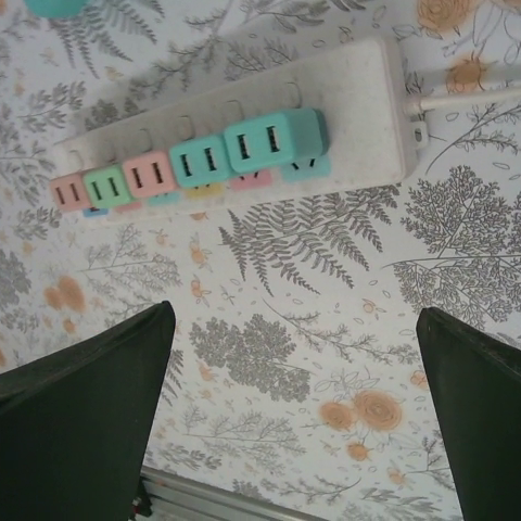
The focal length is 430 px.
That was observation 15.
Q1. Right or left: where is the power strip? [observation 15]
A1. right

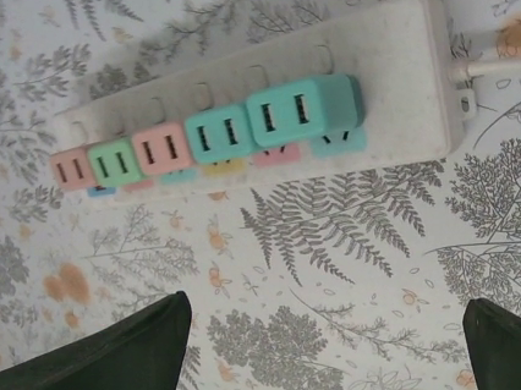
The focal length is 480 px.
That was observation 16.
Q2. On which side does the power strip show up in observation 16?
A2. right

